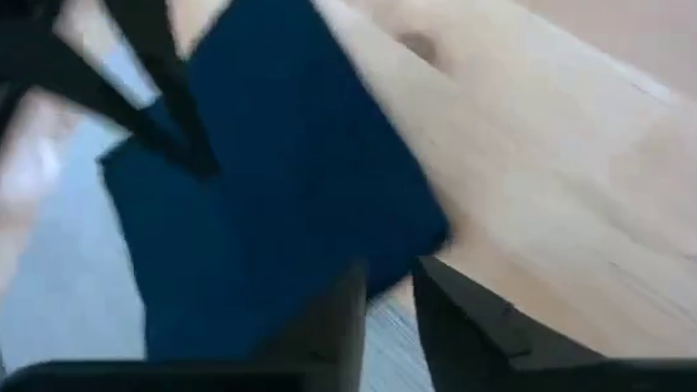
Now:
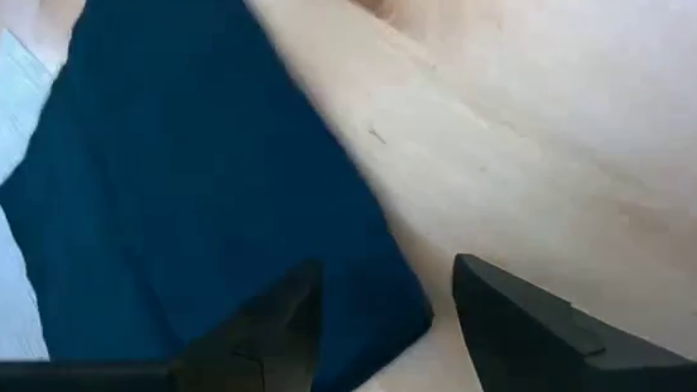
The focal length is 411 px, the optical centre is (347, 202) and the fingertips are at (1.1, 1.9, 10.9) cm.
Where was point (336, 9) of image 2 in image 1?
[403, 54]
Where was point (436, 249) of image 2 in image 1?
[456, 199]
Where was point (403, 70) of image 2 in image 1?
[445, 97]
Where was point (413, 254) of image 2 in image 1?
[441, 202]
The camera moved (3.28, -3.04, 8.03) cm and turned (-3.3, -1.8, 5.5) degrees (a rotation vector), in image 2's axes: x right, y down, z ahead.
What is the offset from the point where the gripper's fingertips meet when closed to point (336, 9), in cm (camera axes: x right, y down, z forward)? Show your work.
Same point in image 1: (403, 54)
Lens distortion: small
Corrected for the turn = (403, 54) rotated by (3.3, 1.8, -5.5) degrees = (402, 20)
Shift in x = 402 - 336 = 66 px
Pixels from centre = 402 - 347 = 55 px
Depth = (focal length * move right - pixels from centre * move ahead) / shift = (411 * 3.28 - 55 * 8.03) / 66 = (1348.08 - 441.65) / 66 = 906.43 / 66 = 13.7 cm
Right of the camera = (x - centre x) * depth / focal length = (336 - 347) * 13.7 / 411 = -0.4 cm
Down from the camera = (y - centre y) * depth / focal length = (9 - 202) * 13.7 / 411 = -6.4 cm
From the fingertips = (right, down, depth) - fingertips = (-0.4, -6.4, 13.7) - (1.1, 1.9, 10.9) = (-1.5, -8.3, 2.8) cm
If I closed now, would that point be between the fingertips? no
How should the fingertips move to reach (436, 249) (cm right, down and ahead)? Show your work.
Same point in image 1: (456, 199)
Lens distortion: small
Corrected for the turn = (456, 199) rotated by (3.3, 1.8, -5.5) degrees = (468, 164)
Shift in y = 164 - 249 = -85 px
Pixels from centre = 164 - 202 = -38 px
Depth = (focal length * move down - pixels from centre * move ahead) / shift = (411 * (-3.04) - (-38) * 8.03) / (-85) = (-1249.44 - (-305.14)) / (-85) = -944.3 / (-85) = 11.1 cm
Right of the camera = (x - centre x) * depth / focal length = (436 - 347) * 11.1 / 411 = 2.4 cm
Down from the camera = (y - centre y) * depth / focal length = (249 - 202) * 11.1 / 411 = 1.3 cm
From the fingertips = (right, down, depth) - fingertips = (2.4, 1.3, 11.1) - (1.1, 1.9, 10.9) = (1.3, -0.6, 0.2) cm
If I closed now, would that point be between the fingertips? yes
